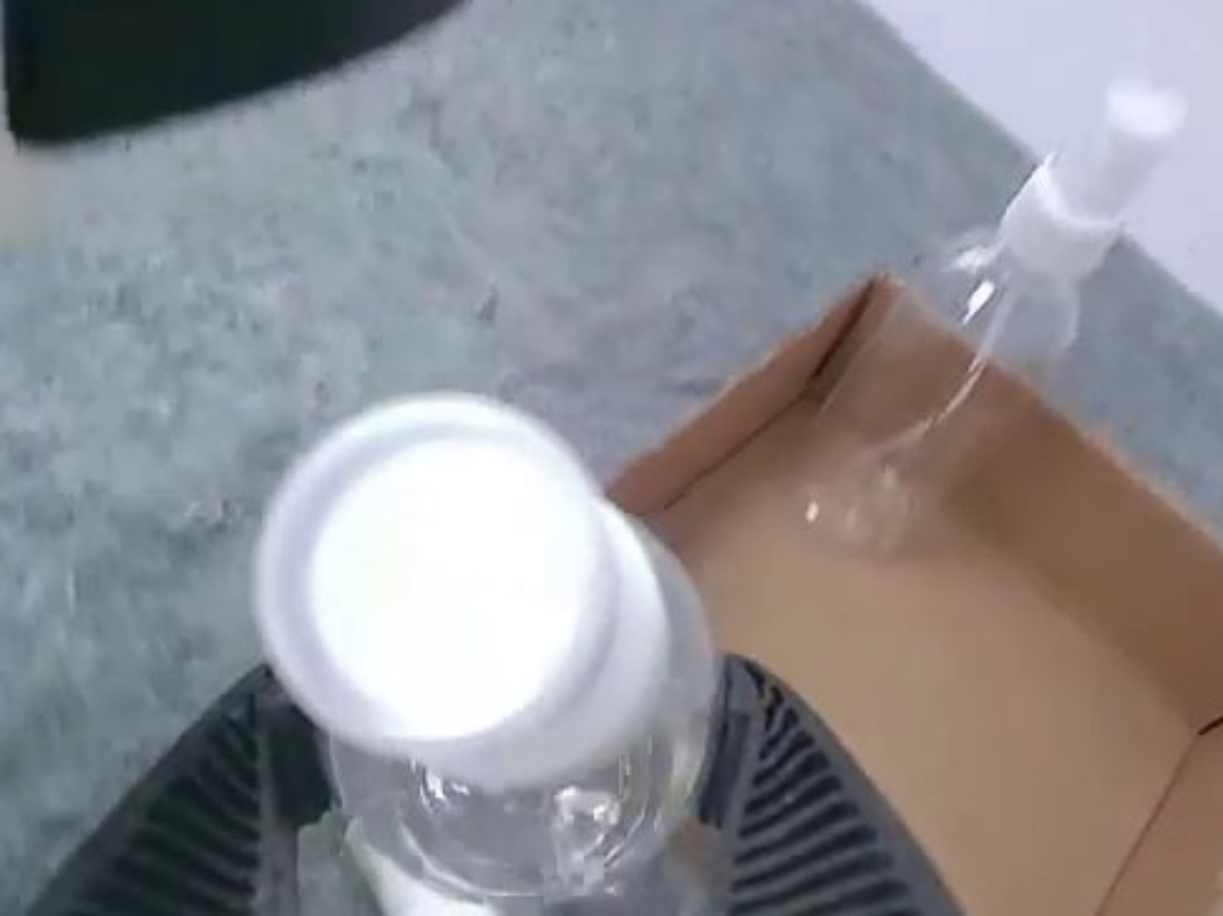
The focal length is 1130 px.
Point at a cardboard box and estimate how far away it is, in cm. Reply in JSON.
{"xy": [1073, 690], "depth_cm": 32.6}
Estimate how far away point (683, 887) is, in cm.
26.7
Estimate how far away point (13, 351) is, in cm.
30.1
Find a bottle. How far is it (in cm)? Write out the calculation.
Location: (904, 429)
Edges: (931, 258), (1053, 363)
Size in the image = sqrt((1053 - 931)**2 + (363 - 258)**2) = 161 px
Actual size ~ 3.9 cm
Distance = focal length * actual size / size in the image = 1130 * 3.9 / 161 = 27.4 cm
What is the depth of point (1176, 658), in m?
0.324
